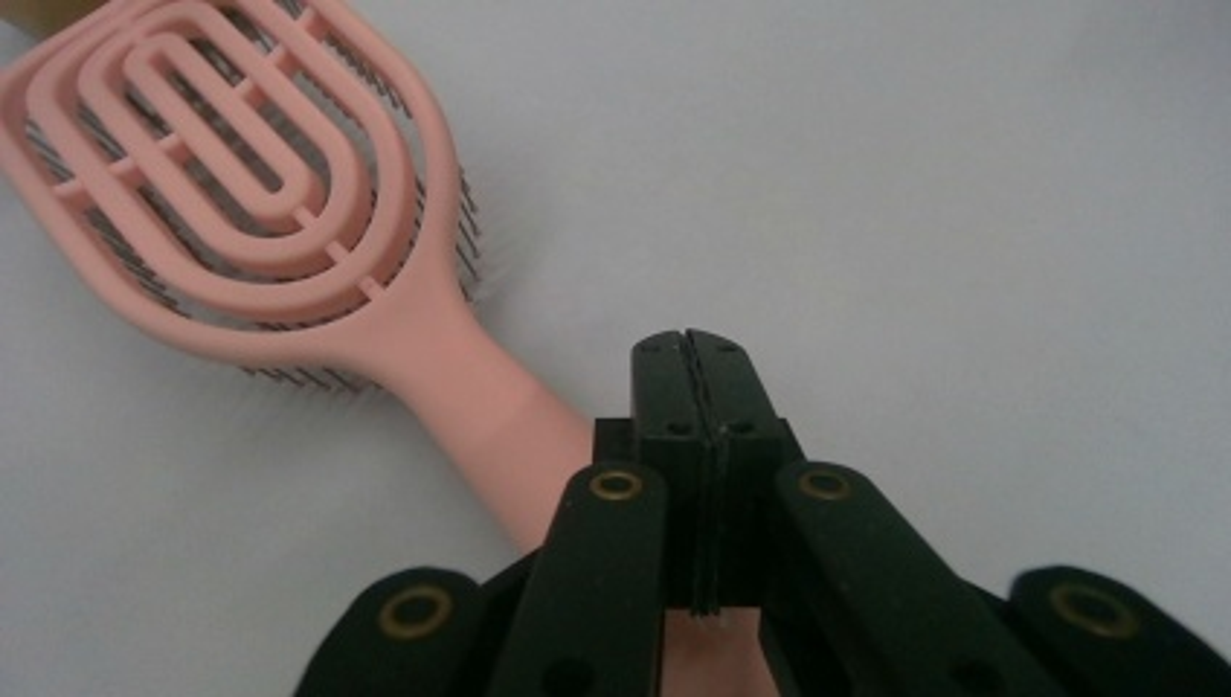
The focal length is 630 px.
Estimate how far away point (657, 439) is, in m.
0.078
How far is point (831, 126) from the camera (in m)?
0.171
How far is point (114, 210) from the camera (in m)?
0.122
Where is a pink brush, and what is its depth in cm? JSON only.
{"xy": [227, 158], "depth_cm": 12.3}
